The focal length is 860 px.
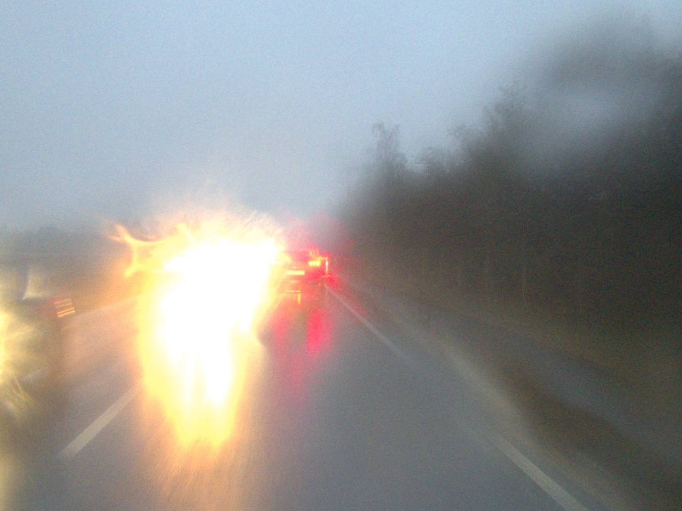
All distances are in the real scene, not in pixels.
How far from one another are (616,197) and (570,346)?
253 inches

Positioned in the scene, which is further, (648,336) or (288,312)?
(288,312)

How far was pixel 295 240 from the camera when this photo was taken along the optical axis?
24.7m

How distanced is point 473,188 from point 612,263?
47.7 ft

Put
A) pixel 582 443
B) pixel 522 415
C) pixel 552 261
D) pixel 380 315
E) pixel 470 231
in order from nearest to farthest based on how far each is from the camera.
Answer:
pixel 582 443, pixel 522 415, pixel 380 315, pixel 552 261, pixel 470 231

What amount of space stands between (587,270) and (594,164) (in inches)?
103

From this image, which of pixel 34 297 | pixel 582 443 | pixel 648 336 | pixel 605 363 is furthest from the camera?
pixel 648 336

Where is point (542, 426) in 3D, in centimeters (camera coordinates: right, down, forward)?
(190, 154, 822)

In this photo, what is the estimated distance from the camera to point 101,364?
37.5 ft

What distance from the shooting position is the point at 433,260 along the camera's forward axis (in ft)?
151

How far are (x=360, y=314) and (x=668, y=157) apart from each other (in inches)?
303

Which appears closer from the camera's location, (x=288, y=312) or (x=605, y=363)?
(x=605, y=363)

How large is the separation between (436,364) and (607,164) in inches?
480

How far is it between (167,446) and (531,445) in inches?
114

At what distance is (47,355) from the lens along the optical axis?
9595mm

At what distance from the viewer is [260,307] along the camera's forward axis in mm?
24397

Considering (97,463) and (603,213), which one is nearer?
(97,463)

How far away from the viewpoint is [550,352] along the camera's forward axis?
52.9ft

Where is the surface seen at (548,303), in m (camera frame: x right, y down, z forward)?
(5.90, 1.30, 24.73)

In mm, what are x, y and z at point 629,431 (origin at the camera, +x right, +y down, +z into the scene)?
(2477, 1442, 7504)

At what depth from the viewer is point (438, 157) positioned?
1893 inches

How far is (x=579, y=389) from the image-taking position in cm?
1075

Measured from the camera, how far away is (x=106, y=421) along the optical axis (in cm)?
763
